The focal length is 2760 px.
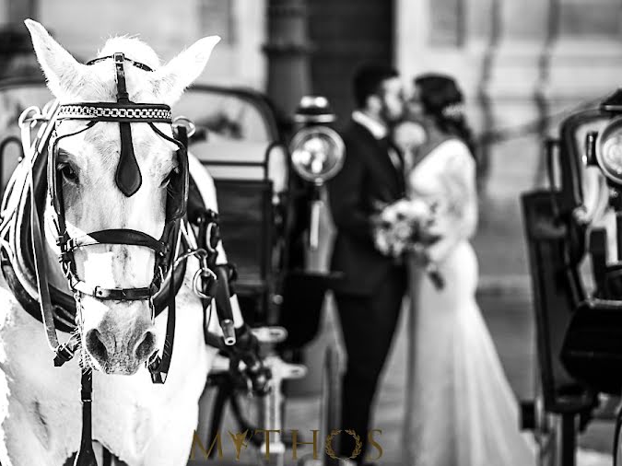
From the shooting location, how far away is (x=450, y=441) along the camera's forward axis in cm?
1380

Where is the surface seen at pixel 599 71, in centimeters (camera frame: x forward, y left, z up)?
(2777, -290, 162)

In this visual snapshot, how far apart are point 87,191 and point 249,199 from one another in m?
4.22

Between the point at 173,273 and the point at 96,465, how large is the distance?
62 cm

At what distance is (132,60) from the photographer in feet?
25.7

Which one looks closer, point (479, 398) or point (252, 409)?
point (479, 398)

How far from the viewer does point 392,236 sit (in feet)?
44.7

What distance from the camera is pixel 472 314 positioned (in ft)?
46.1

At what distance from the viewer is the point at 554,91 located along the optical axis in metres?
27.7

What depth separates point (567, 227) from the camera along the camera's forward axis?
11.8m

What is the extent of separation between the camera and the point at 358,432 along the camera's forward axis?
1380 centimetres

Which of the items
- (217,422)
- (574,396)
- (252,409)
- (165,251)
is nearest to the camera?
(165,251)

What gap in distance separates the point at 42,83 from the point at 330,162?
4.39ft

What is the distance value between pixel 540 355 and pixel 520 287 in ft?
51.5

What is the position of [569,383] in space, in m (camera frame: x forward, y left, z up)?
(11.34, -1.06, -0.62)

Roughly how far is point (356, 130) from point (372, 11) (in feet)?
49.1

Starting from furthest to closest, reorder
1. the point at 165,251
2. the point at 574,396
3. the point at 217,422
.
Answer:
the point at 217,422 > the point at 574,396 > the point at 165,251

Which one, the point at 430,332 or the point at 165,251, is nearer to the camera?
the point at 165,251

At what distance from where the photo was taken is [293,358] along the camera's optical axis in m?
13.5

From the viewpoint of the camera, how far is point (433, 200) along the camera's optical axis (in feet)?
46.0

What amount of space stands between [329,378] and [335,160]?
990mm

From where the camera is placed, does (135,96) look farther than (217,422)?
No

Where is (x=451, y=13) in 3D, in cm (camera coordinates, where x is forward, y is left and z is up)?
(2785, -141, 221)
